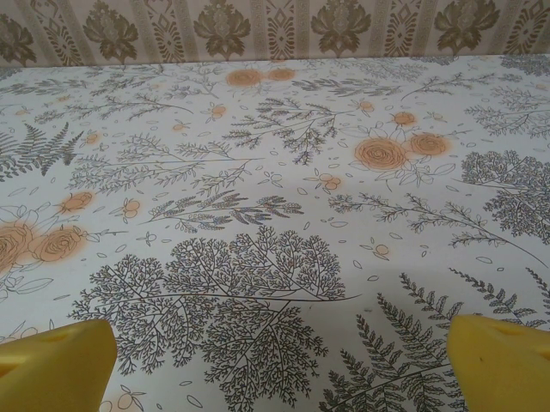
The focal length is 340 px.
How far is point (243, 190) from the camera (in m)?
0.248
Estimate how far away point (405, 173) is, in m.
0.250
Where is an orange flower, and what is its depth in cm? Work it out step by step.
Position in the image: (376, 154)
Endpoints: (355, 154), (404, 154)
Size in the image = 404 - 355 = 49 px
Physical size ~ 3.9 cm
Depth = focal length * physical size / size in the image = 340 * 3.9 / 49 = 27.1 cm
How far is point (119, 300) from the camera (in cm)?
19.3
